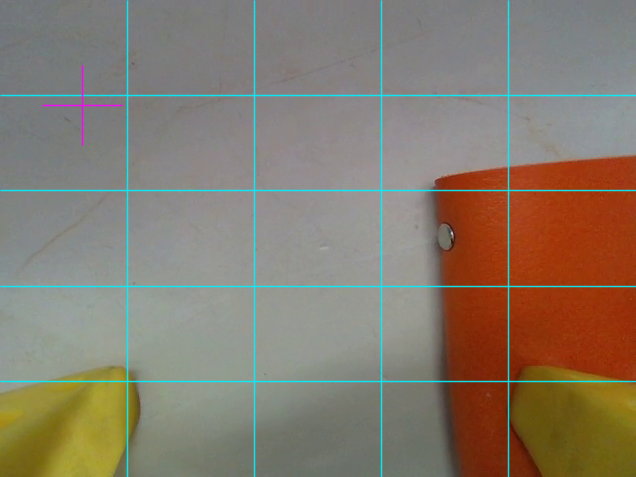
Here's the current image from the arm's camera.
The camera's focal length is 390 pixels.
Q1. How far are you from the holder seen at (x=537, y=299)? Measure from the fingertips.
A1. The holder seen at (x=537, y=299) is located 2.1 inches from the end effector's fingertips.

